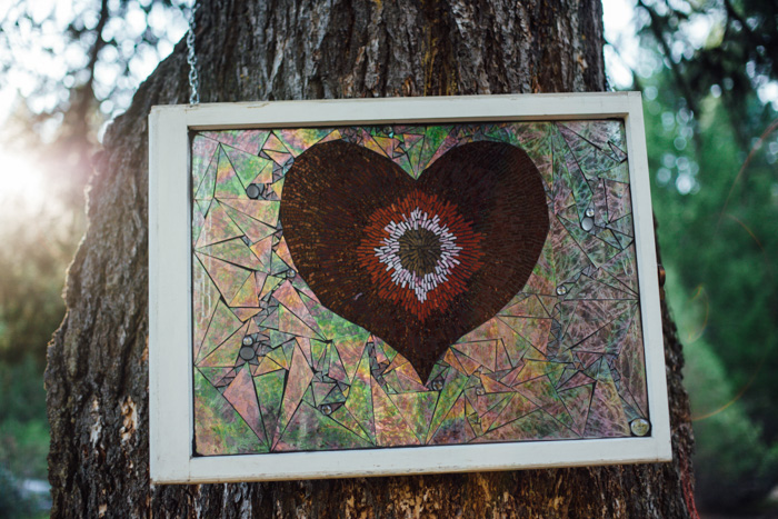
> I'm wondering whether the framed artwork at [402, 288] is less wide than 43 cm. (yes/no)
No
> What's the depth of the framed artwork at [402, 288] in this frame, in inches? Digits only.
32.2
